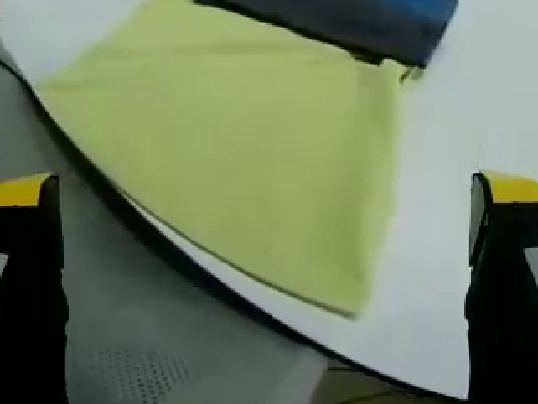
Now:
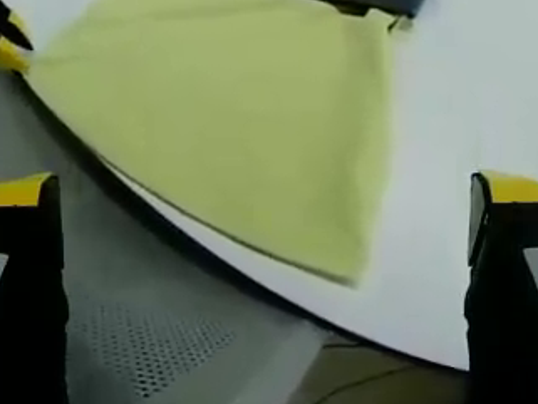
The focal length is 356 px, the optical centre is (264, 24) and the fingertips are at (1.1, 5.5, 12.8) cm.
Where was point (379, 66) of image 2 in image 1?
[390, 116]
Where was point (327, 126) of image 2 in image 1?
[337, 170]
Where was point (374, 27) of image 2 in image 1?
[387, 77]
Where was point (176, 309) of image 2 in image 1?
[179, 328]
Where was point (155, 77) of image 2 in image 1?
[171, 112]
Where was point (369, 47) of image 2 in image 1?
[381, 97]
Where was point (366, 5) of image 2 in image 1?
[379, 54]
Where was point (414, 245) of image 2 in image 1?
[415, 278]
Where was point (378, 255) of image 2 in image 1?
[380, 288]
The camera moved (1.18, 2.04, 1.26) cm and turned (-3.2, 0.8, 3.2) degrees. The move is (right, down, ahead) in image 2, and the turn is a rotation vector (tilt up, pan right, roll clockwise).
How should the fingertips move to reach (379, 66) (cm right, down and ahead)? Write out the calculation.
In image 1: (390, 116)
Lens distortion: too large to triangulate
Depth by eye ≈ 27.6 cm
Right of the camera ≈ 9.3 cm
Down from the camera ≈ 3.4 cm
From the fingertips = (right, down, depth) - fingertips = (9.3, 3.4, 27.6) - (1.1, 5.5, 12.8) = (8.2, -2.1, 14.8) cm
Would closing now pinch that exact spot? no
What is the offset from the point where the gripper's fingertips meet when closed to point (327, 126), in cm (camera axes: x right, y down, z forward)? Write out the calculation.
In image 1: (337, 170)
Lens distortion: too large to triangulate
Depth by eye ≈ 24.7 cm
Right of the camera ≈ 4.5 cm
Down from the camera ≈ 7.4 cm
From the fingertips = (right, down, depth) - fingertips = (4.5, 7.4, 24.7) - (1.1, 5.5, 12.8) = (3.4, 1.9, 11.9) cm
Would closing now pinch that exact spot? no
